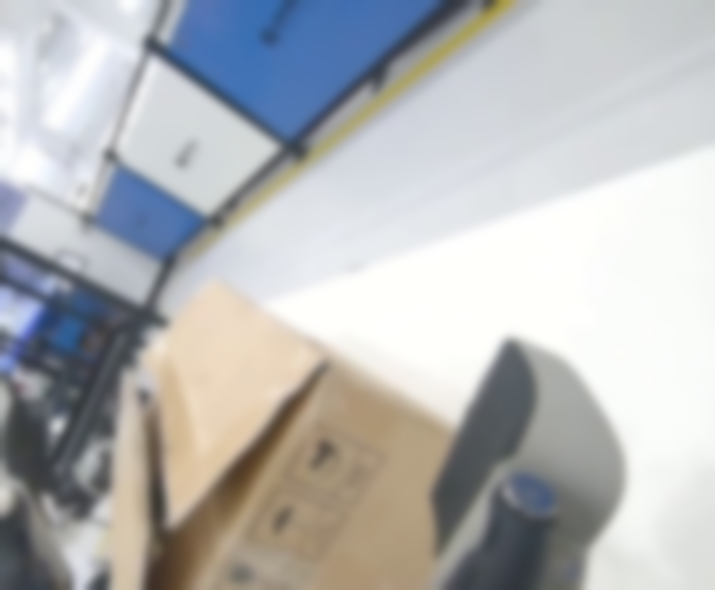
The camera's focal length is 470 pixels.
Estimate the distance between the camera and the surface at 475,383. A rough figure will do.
~36 cm
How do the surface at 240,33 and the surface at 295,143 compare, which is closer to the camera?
the surface at 240,33
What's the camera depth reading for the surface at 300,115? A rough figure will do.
~310 cm
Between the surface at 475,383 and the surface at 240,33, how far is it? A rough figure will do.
~281 cm
